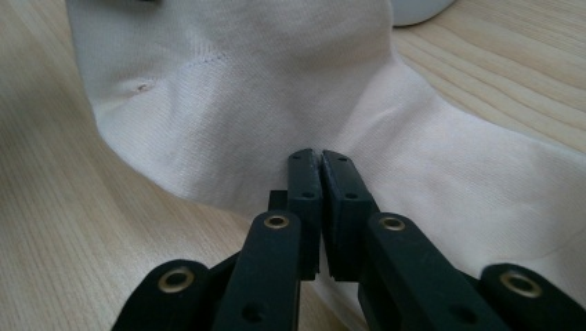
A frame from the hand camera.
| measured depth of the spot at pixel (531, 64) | 13.4 cm |
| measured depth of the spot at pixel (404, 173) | 10.3 cm |
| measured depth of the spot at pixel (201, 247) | 11.1 cm |
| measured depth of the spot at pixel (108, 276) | 10.9 cm |
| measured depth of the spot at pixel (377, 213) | 7.3 cm |
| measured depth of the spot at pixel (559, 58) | 13.4 cm |
